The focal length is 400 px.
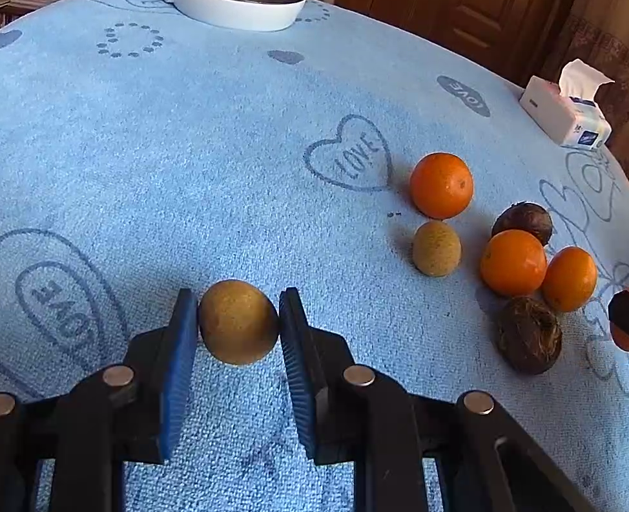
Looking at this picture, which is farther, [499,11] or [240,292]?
[499,11]

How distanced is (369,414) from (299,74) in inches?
10.89

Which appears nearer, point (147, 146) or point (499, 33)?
point (147, 146)

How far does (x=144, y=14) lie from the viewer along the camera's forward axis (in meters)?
0.283

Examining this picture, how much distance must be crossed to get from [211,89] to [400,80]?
0.198m

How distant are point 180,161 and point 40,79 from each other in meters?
0.115

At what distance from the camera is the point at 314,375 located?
0.275ft

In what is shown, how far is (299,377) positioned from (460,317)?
0.129 metres

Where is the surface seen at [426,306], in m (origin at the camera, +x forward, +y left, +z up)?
(0.189, -0.055, -0.026)

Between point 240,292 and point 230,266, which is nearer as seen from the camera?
point 240,292

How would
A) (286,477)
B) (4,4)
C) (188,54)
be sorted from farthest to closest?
(4,4), (188,54), (286,477)

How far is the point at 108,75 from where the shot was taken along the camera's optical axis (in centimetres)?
20.9

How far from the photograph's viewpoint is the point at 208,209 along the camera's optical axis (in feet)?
0.587

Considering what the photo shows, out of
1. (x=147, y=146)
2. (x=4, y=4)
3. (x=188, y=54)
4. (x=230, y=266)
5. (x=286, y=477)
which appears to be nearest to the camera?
(x=286, y=477)

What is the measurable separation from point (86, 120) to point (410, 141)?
22.0 centimetres

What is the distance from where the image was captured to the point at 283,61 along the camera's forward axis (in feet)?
0.965

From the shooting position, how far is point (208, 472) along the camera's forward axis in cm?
11.0

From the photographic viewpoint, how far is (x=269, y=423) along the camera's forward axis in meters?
0.129

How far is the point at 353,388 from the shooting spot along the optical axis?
0.261 ft

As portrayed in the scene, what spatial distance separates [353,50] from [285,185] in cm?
23.9

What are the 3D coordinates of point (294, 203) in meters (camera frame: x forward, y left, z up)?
(0.201, 0.010, 0.027)

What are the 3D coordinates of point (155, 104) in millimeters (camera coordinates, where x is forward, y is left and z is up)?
(210, 93, 90)

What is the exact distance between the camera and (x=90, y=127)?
0.180 metres
